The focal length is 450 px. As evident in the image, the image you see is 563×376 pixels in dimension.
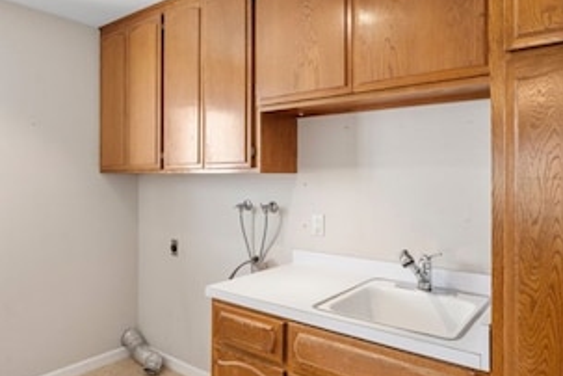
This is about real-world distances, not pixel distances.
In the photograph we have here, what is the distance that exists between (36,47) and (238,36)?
146cm

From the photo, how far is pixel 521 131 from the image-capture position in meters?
1.03

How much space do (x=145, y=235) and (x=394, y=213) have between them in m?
2.01

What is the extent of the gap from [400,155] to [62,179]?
7.24ft

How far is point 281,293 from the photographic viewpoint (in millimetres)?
1844

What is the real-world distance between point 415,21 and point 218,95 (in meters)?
1.09

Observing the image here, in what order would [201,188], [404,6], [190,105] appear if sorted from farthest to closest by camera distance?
[201,188], [190,105], [404,6]

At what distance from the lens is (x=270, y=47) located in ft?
6.84

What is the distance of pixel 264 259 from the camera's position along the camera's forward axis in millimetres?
2618

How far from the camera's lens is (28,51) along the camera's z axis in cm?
280

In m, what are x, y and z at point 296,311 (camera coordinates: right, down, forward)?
(0.06, 0.45, 1.62)

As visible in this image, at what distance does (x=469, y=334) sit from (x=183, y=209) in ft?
7.07

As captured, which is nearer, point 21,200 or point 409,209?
point 409,209

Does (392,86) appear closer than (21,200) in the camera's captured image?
Yes

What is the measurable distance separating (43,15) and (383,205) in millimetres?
2435

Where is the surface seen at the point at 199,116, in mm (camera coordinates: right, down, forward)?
(-440, -394, 2451)

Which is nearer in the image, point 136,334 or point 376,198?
point 376,198

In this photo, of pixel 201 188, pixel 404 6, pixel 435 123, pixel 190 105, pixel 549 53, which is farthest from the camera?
pixel 201 188

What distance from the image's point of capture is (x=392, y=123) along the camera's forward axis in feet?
6.86

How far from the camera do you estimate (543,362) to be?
101 cm

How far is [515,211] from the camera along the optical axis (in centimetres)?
104

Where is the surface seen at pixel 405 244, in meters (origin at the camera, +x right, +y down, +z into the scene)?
(0.59, 0.26, 2.06)

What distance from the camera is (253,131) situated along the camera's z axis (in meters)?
2.20
